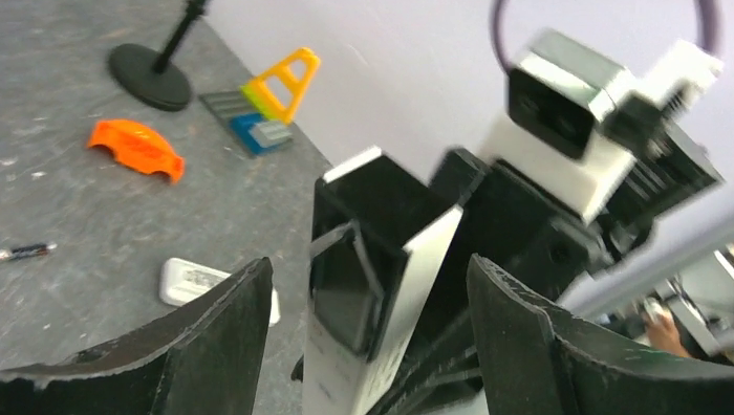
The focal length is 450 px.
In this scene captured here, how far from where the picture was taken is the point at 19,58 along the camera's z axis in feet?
1.625

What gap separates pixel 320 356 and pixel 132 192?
42.3 centimetres

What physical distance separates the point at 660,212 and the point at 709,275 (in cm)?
83.9

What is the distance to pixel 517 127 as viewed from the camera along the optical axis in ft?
0.682

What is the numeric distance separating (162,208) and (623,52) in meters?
0.728

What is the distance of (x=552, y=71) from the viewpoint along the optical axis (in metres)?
0.169

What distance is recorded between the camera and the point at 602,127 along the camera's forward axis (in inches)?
6.62

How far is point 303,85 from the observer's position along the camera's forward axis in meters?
0.755

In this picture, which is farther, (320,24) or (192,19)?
(320,24)

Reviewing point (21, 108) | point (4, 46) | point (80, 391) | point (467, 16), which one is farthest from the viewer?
point (467, 16)

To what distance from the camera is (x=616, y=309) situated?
821mm

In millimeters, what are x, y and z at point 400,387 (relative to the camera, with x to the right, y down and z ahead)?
(13, 70, 175)

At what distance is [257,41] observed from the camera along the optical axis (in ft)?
3.019

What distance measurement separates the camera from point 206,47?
806 mm

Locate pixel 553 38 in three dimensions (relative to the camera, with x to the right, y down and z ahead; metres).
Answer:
(0.073, -0.066, 0.175)

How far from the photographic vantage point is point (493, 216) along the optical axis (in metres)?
0.205

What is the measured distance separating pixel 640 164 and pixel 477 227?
9.1cm

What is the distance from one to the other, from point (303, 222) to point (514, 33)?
482mm

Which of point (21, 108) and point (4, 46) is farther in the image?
point (4, 46)

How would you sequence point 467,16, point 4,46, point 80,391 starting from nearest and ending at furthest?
1. point 80,391
2. point 4,46
3. point 467,16

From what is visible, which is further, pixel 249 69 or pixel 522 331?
pixel 249 69

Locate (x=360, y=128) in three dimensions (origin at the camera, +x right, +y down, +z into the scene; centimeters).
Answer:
(-1.3, -15.7, 90.1)

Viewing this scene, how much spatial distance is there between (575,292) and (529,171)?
752 mm
